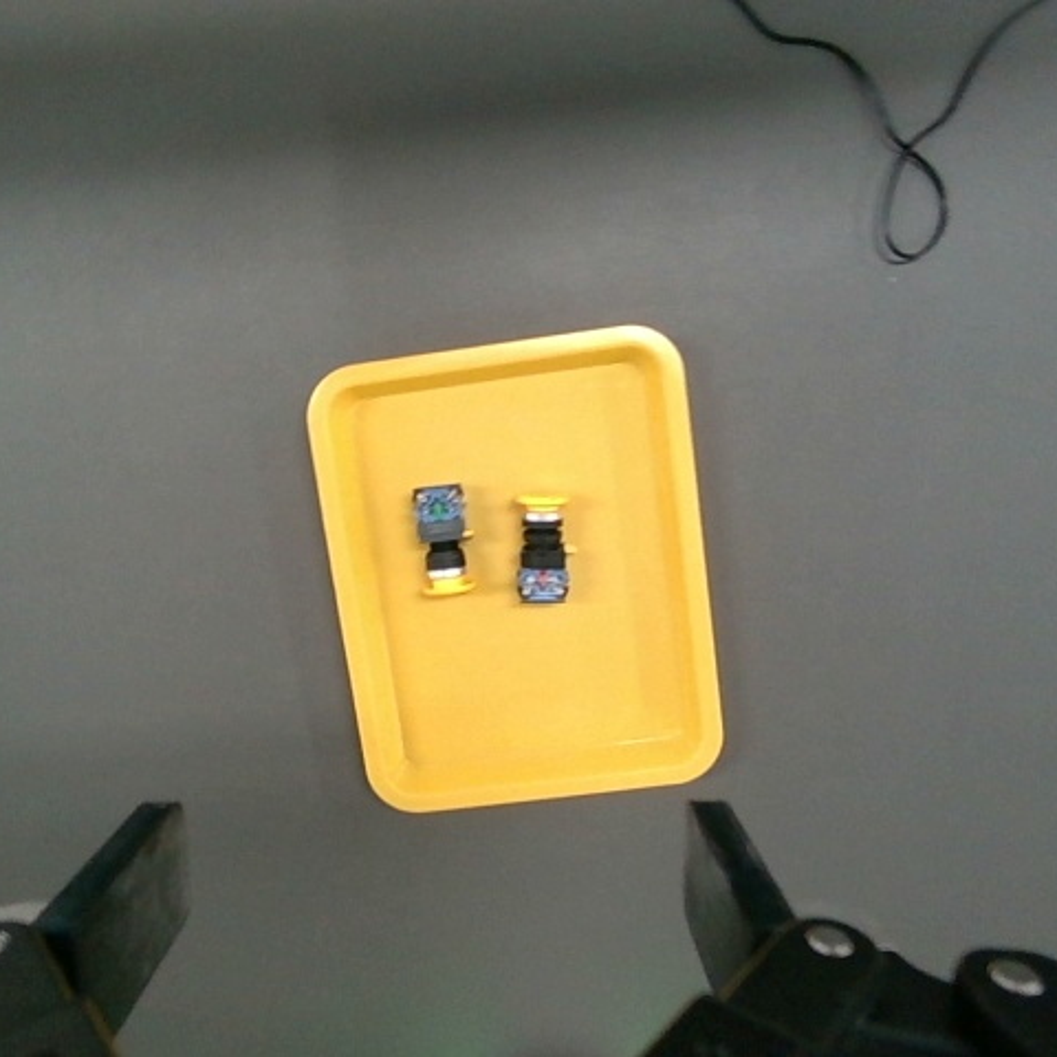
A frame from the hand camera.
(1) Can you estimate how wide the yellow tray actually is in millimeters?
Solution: 262 millimetres
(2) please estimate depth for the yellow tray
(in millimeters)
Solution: 652 millimetres
